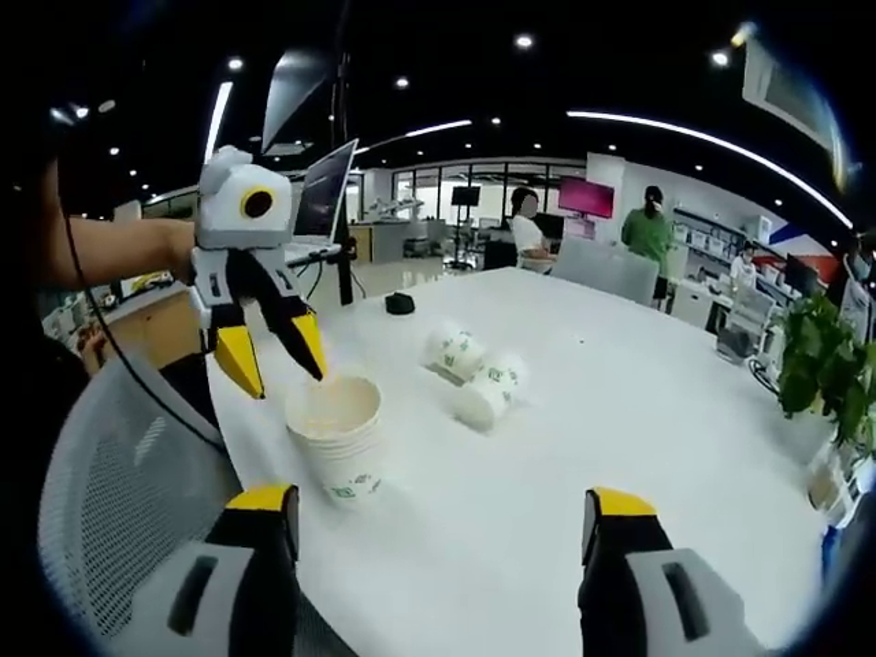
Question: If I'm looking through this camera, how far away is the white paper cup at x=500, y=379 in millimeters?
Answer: Approx. 309mm

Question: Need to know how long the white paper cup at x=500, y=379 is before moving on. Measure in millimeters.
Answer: Approx. 98mm

